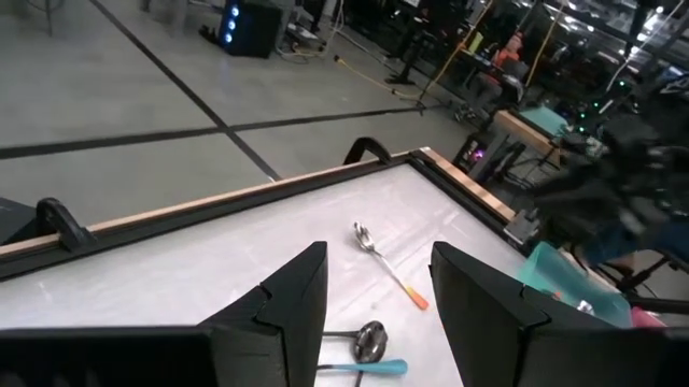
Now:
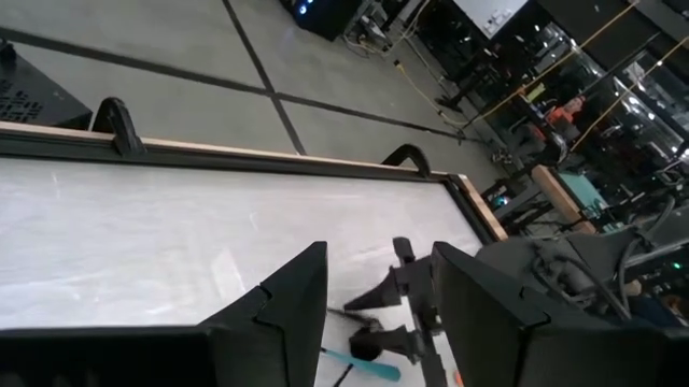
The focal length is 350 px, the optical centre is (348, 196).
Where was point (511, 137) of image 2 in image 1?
[468, 91]
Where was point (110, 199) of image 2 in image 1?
[75, 297]
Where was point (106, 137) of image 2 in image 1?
[51, 238]
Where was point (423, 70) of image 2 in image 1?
[364, 56]
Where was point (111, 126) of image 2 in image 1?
[53, 226]
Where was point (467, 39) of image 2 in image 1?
[397, 12]
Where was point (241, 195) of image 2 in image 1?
[209, 245]
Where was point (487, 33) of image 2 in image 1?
[411, 2]
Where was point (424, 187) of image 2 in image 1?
[390, 173]
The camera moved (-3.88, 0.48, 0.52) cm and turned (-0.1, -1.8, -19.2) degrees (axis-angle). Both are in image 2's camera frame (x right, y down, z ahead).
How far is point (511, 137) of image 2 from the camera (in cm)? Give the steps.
Match in image 1: (468, 91)
Lens distortion: small
With the camera's turn undone = (468, 91) rotated by (0.1, 1.8, 19.2) degrees = (509, 137)
Disparity in x = 509 - 511 = -2 px, too small to triangulate
Depth ~ 447.4 cm
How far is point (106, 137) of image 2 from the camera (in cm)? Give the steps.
Match in image 1: (51, 238)
Lens distortion: small
With the camera's turn undone = (51, 238) rotated by (0.1, 1.8, 19.2) degrees = (72, 141)
Disparity in x = 72 - 106 = -34 px
Pixels from centre = 72 - 348 = -276 px
Depth = (focal length * move right - pixels from centre * move ahead) / disparity = (350 * (-3.88) - (-276) * 0.52) / (-34) = (-1358 - (-143.52)) / (-34) = -1214.48 / (-34) = 35.7 cm
